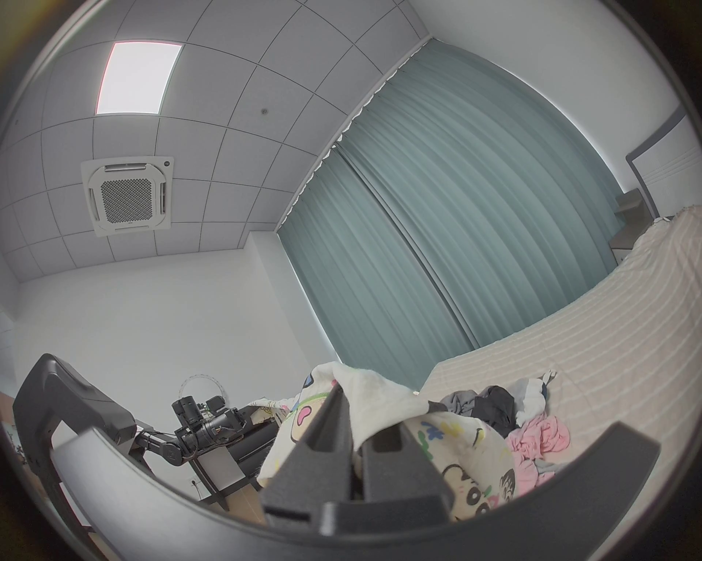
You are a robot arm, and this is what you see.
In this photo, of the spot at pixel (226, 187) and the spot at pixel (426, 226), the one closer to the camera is the spot at pixel (426, 226).
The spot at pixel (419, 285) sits 1.61 m from the camera.
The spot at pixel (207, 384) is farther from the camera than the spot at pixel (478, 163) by 0.43 m.
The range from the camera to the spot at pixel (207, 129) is 1.10 m.
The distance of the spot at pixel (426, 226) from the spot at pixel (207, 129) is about 2.10 m.
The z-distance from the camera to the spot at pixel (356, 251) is 1.99 m.
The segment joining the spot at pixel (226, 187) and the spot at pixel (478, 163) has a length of 2.44 m.
